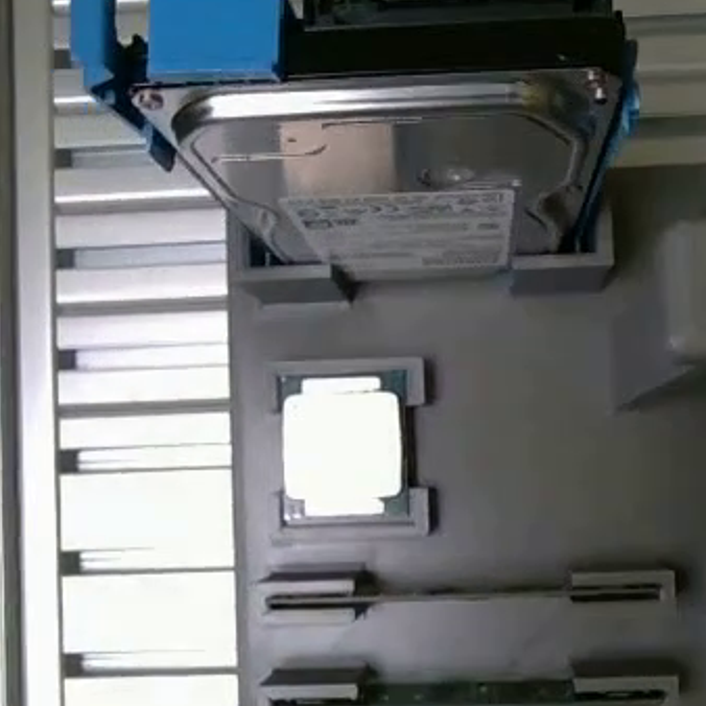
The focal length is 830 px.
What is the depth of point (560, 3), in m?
0.160
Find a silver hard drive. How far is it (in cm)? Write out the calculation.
Position in the image: (439, 174)
Edges: (205, 185), (597, 169)
Span in the image = √((597 − 205)² + (185 − 169)²) = 392 px
Actual span ≈ 9.8 cm
Depth = focal length × actual span / span in the image = 830 × 9.8 / 392 = 20.8 cm
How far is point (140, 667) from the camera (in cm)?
32.0
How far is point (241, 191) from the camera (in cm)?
20.8
